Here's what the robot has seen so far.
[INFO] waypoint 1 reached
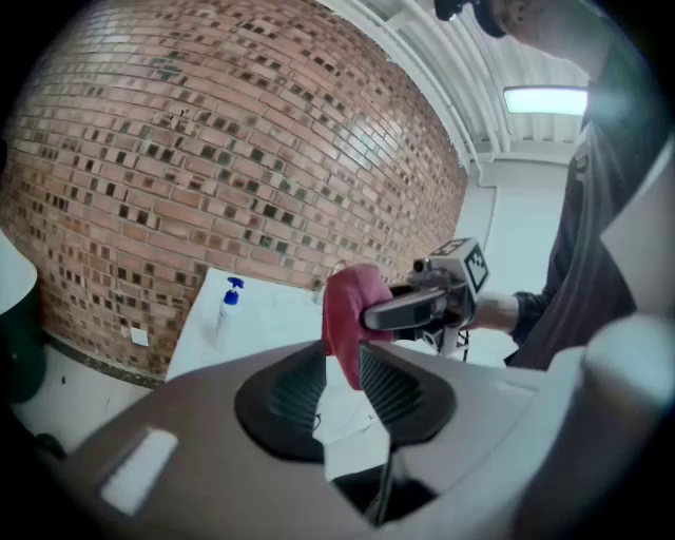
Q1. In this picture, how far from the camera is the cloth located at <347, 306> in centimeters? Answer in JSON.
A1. {"estimate_cm": 16.0}

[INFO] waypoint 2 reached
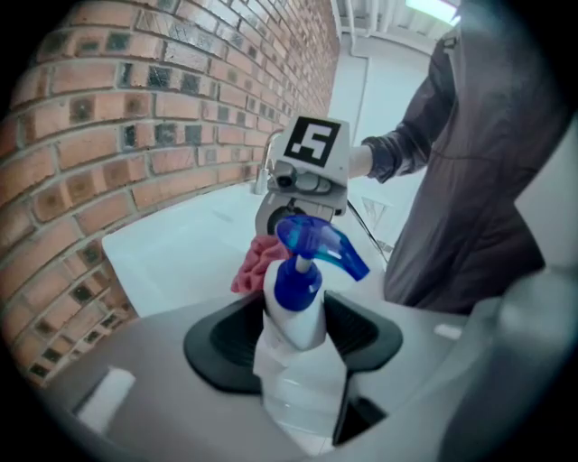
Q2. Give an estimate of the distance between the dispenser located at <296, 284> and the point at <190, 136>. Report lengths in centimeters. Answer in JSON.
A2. {"estimate_cm": 39.6}

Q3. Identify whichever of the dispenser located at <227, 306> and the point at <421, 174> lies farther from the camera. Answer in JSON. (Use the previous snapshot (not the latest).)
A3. {"estimate": "point at <421, 174>"}

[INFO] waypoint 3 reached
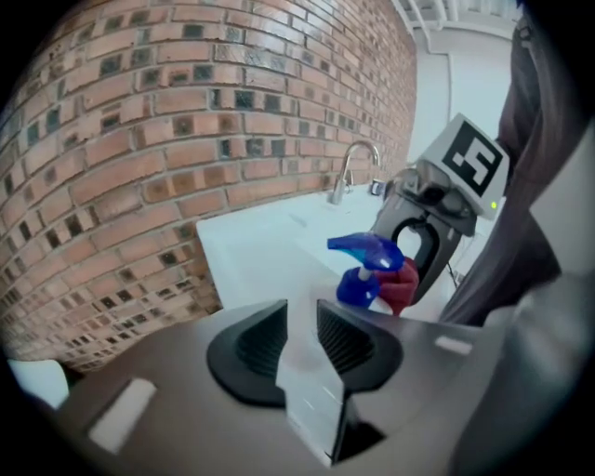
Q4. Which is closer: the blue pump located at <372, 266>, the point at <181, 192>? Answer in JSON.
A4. {"estimate": "blue pump located at <372, 266>"}

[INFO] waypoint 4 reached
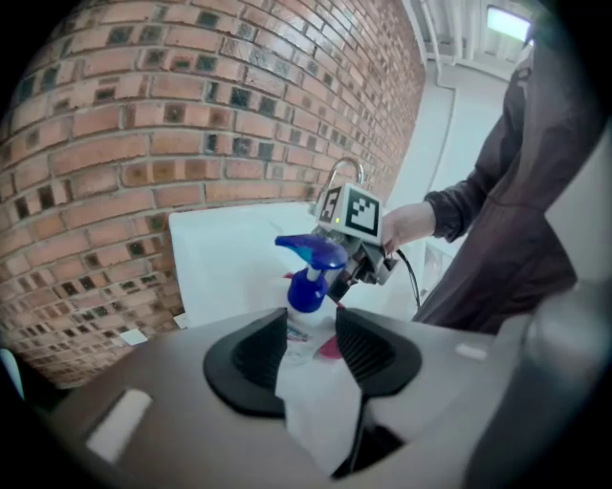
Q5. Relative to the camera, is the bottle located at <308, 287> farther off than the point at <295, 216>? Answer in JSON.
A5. {"estimate": false}

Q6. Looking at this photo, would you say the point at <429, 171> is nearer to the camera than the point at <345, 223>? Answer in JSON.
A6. {"estimate": false}

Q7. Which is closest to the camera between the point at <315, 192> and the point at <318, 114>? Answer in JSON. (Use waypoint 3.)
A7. {"estimate": "point at <318, 114>"}

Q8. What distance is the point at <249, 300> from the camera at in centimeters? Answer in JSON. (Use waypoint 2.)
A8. {"estimate_cm": 7.6}

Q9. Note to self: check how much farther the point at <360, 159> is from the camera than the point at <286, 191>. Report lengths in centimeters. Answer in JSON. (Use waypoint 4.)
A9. {"estimate_cm": 21.5}

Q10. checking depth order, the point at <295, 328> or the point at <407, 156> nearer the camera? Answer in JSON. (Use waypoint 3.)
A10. {"estimate": "point at <295, 328>"}

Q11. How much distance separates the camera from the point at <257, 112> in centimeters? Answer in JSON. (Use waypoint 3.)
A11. {"estimate_cm": 28.0}

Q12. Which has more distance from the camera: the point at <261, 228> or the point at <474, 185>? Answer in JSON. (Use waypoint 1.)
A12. {"estimate": "point at <474, 185>"}

